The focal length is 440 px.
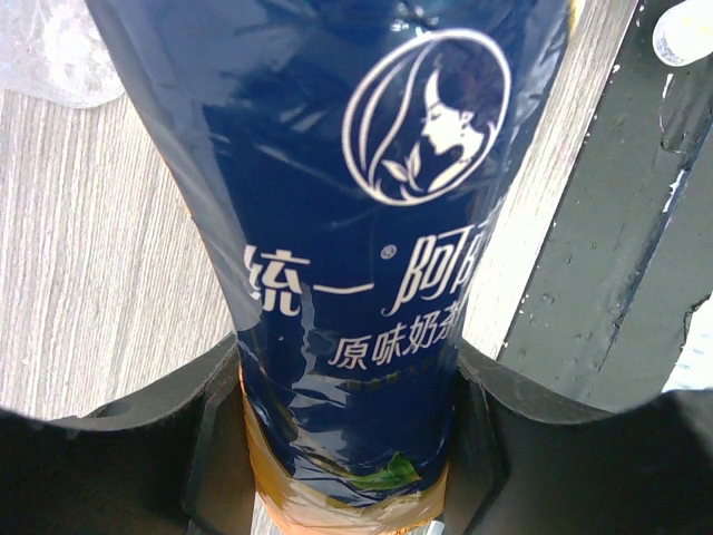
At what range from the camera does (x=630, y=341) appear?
26.1 cm

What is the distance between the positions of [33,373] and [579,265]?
13.78 inches

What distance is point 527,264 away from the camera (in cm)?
25.7

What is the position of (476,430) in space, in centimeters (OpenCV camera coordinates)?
(2.2, 3.0, 8.1)

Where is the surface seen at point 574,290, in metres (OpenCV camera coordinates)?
(0.129, 0.012, 0.259)

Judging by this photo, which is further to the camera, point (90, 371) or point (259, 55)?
point (90, 371)

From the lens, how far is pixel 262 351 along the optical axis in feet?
0.25

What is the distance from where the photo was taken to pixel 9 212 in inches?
10.27

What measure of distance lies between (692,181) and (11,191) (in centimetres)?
39.4

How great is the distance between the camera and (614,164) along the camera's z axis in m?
0.24

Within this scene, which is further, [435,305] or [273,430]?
[273,430]

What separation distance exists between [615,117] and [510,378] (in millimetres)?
215

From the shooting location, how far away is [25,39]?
0.791ft

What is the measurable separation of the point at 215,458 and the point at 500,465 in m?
0.05

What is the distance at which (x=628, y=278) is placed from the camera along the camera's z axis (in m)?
0.26

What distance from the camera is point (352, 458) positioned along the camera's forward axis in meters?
0.09

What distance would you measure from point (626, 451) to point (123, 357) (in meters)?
0.30

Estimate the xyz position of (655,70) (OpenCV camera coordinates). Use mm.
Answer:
(161, -108, 234)

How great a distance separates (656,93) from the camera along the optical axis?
236mm

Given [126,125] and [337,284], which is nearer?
[337,284]

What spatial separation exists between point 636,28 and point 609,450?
26.7 centimetres

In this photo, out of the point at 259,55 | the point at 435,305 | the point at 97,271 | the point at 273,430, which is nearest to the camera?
the point at 259,55

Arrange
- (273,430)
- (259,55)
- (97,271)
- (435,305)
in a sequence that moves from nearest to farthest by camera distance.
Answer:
(259,55)
(435,305)
(273,430)
(97,271)
